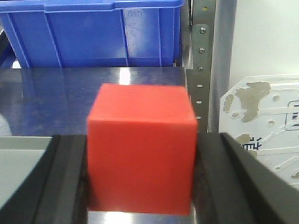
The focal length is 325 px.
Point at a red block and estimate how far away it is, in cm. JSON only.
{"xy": [141, 148], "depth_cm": 9.7}
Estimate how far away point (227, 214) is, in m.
0.08
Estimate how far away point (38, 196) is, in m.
0.08
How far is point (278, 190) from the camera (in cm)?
7.8
